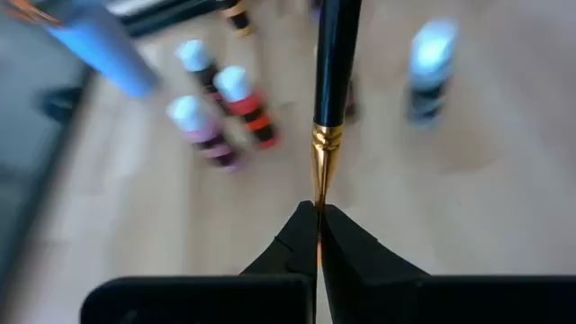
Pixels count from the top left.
Out of the gold ferrule at 323,184 and the thin dark paintbrush at 335,54, closest to the camera is the thin dark paintbrush.
In camera coordinates, the point at 84,265 has a depth of 329 millimetres.
Looking through the camera, the point at 513,96 is about 285 millimetres away.
The point at 354,280 lies at roughly 63 millimetres from the camera.
The distance from the camera to the point at 275,148 is 336 millimetres.
The point at 139,13 sits 566 millimetres from the camera.
The camera is separated from the point at 295,92 by 372 millimetres.
